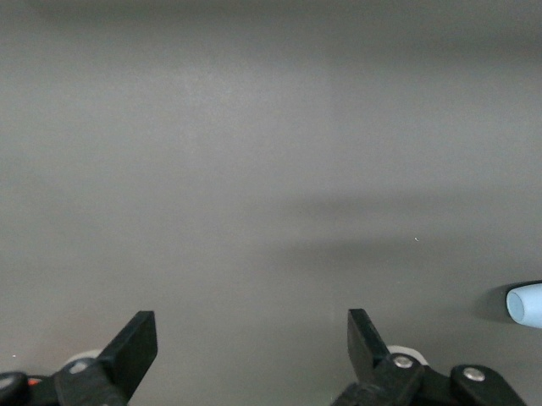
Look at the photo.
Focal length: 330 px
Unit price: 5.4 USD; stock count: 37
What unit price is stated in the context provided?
5.4 USD
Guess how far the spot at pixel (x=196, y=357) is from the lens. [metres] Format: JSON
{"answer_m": 0.579}
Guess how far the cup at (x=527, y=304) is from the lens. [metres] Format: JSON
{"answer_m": 0.496}
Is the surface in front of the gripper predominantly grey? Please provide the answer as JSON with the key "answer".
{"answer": "yes"}
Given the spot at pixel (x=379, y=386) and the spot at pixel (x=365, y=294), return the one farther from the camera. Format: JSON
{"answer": "spot at pixel (x=365, y=294)"}
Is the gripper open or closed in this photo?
It is open.
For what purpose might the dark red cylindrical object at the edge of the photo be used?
The cylindrical object at the edge of the photo is pale blue-white, not dark red.
